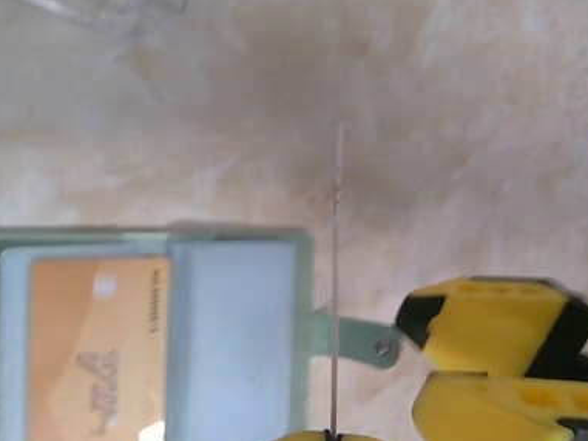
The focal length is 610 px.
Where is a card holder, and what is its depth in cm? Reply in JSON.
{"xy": [125, 360], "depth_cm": 23.3}
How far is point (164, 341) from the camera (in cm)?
24.5
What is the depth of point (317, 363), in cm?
31.7
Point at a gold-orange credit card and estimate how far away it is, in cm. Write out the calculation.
Position in the image: (98, 341)
Edges: (27, 377), (165, 379)
Apparent size = √((165 − 27)² + (379 − 377)²) = 138 px
Physical size ≈ 5.3 cm
Distance = focal length × physical size ÷ apparent size = 610 × 5.3 ÷ 138 = 23.4 cm
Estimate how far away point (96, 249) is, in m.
0.225
